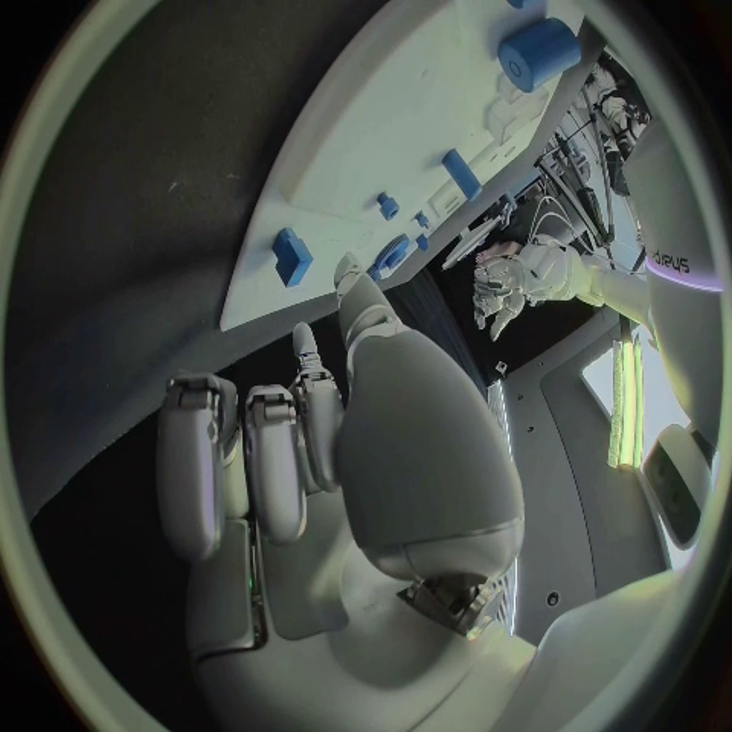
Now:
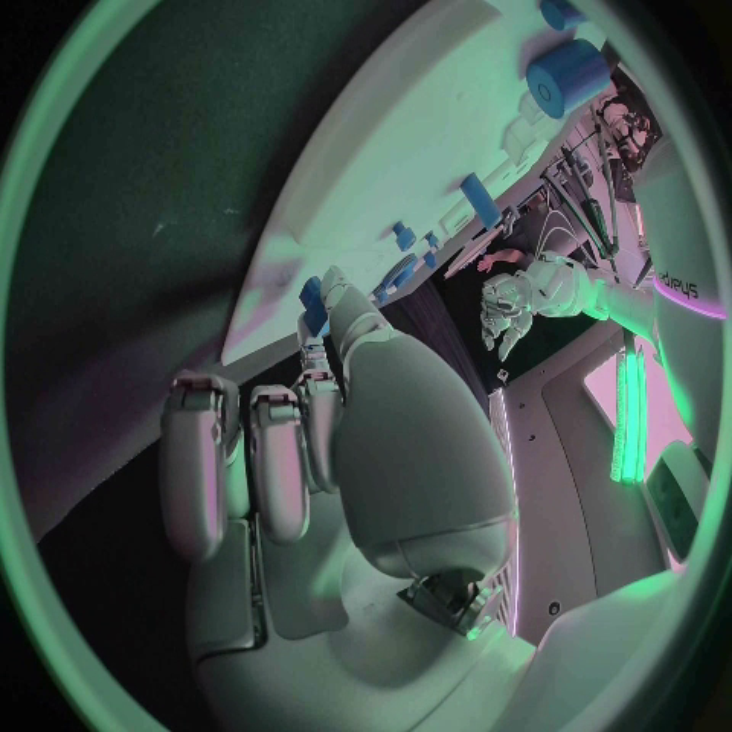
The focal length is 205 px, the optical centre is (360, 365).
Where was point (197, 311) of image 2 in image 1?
[199, 269]
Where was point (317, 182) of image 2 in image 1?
[306, 149]
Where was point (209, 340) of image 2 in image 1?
[209, 303]
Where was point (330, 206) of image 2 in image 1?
[316, 170]
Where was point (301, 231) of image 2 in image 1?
[292, 193]
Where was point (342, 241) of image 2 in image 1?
[330, 206]
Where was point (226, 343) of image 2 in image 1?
[225, 308]
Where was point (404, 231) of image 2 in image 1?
[388, 200]
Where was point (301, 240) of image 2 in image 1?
[292, 202]
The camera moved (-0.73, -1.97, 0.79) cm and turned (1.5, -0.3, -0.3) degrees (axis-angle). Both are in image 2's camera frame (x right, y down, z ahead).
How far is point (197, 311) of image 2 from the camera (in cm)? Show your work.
Match in image 1: (199, 269)
Lens distortion: too large to triangulate
Depth ≈ 8.5 cm
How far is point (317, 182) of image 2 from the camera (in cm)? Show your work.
Match in image 1: (306, 149)
Lens distortion: too large to triangulate
Depth ≈ 6.2 cm
